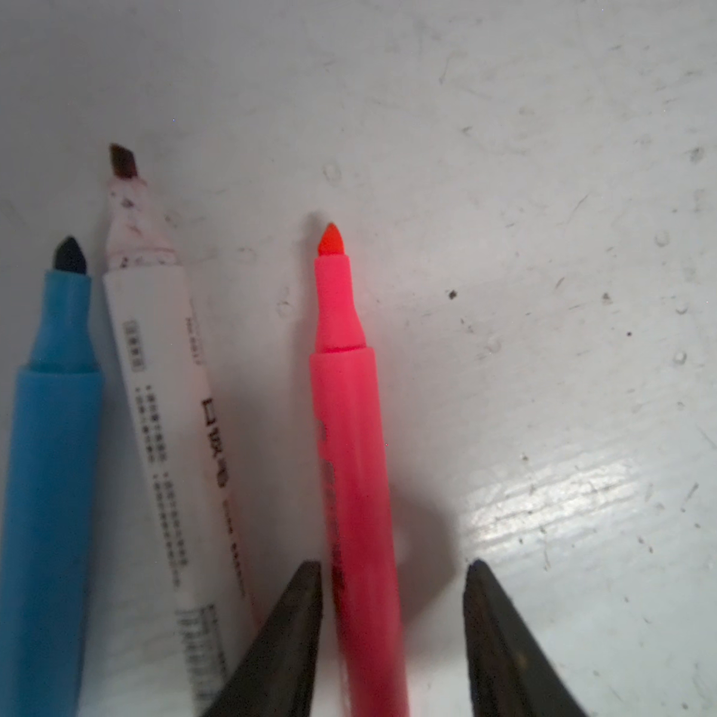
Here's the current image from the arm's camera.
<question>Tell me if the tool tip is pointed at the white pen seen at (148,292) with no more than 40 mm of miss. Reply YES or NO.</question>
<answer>NO</answer>
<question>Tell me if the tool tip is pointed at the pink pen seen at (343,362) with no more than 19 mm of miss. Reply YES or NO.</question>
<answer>NO</answer>
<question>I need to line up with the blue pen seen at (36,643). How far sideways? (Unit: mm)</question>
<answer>It's 76 mm left.</answer>
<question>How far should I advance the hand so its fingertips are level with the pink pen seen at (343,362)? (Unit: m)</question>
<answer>Around 0.014 m forward.</answer>
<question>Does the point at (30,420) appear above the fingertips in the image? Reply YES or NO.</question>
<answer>YES.</answer>
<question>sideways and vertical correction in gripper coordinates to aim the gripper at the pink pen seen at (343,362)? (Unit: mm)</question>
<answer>Move 10 mm left and 47 mm up.</answer>
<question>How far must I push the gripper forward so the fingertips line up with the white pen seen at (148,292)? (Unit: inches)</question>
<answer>I'd say 0.6 in.</answer>
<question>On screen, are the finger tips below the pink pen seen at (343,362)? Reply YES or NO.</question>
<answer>YES.</answer>
